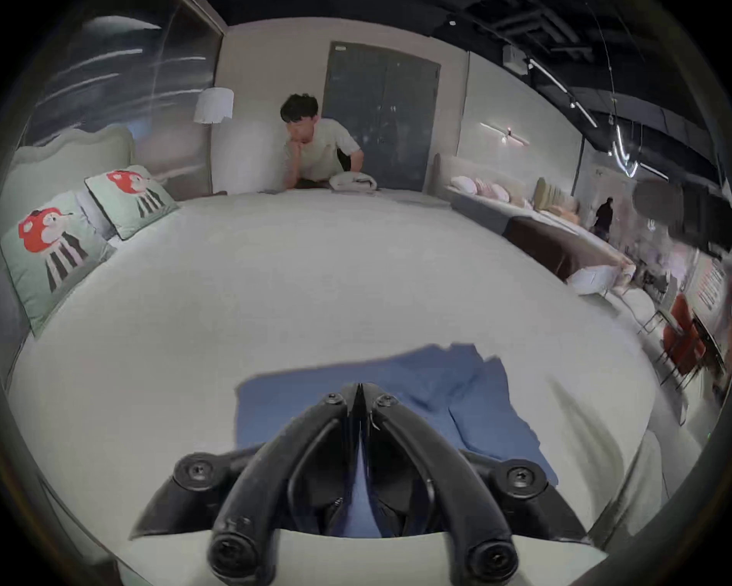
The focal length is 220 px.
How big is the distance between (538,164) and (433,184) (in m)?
2.40

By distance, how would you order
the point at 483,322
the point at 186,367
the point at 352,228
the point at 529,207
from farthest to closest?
the point at 529,207
the point at 352,228
the point at 483,322
the point at 186,367

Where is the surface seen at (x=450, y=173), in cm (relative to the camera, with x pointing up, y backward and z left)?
(157.0, -246.9, -111.1)

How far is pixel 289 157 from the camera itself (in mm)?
1050

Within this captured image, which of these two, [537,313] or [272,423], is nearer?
[272,423]

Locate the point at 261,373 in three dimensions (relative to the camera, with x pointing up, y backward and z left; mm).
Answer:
(-80, -192, 103)

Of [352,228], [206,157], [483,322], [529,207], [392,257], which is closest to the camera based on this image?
[483,322]

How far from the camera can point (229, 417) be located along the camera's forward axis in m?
0.15

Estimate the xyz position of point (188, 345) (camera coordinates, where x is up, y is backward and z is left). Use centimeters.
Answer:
(-6.3, -20.2, 21.2)

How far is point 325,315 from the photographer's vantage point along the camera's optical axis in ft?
0.92

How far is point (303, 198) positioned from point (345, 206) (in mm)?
222

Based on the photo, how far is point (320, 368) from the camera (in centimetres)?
20.9

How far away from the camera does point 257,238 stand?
1.559ft

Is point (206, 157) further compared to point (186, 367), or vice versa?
point (206, 157)

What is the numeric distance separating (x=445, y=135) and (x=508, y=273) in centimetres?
293.1

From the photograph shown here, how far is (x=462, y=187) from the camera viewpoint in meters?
2.33

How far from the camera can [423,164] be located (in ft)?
8.48

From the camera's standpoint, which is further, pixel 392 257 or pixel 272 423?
pixel 392 257

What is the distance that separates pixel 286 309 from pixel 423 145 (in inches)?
119.72

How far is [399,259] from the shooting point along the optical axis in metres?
0.44

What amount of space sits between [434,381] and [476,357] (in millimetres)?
74

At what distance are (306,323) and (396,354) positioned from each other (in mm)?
114

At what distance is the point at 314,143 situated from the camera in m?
1.07
